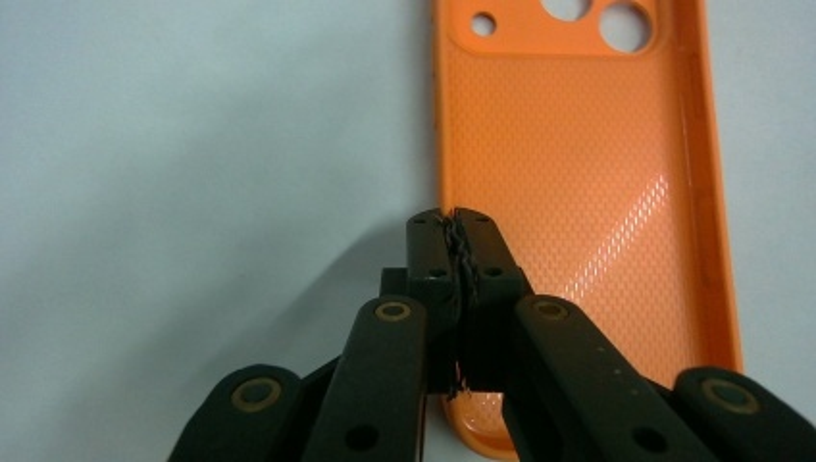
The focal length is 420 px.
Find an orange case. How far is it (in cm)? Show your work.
Position in the image: (576, 129)
Edges: (441, 204), (719, 175)
Size in the image = √((719 - 441)² + (204 - 175)²) = 280 px
Real size ≈ 6.8 cm
Distance from the camera = focal length × real size / size in the image = 420 × 6.8 / 280 = 10.2 cm
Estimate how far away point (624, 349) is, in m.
0.099
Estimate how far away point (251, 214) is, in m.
0.111
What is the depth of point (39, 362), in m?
0.101
